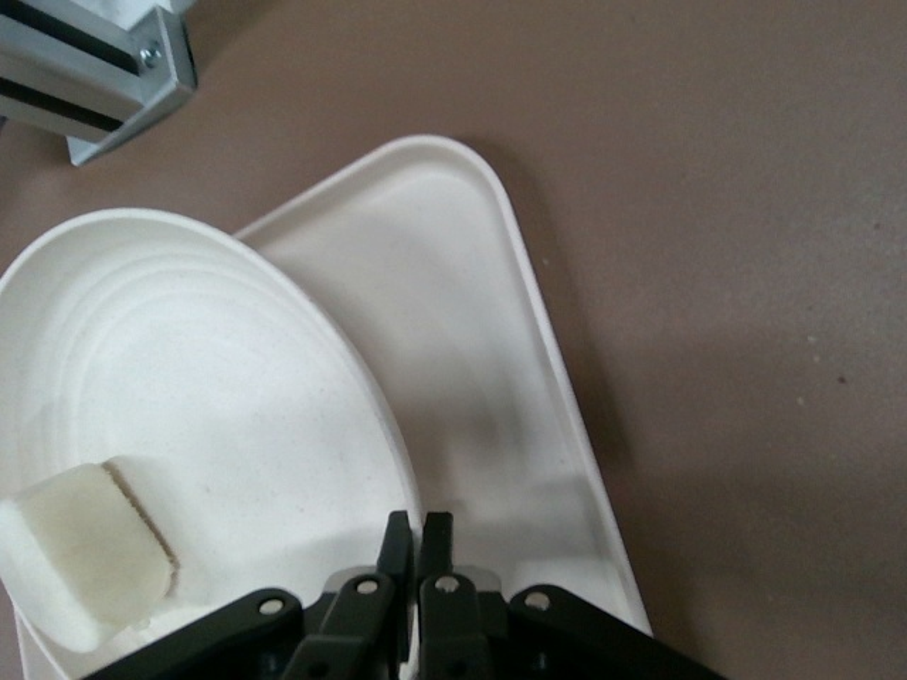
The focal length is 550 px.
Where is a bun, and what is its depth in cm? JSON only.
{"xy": [85, 554], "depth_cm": 19.9}
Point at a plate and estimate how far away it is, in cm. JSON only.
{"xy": [214, 384], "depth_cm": 19.6}
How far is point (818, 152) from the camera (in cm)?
13.7
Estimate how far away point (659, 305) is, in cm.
15.4
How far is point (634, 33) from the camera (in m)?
0.157
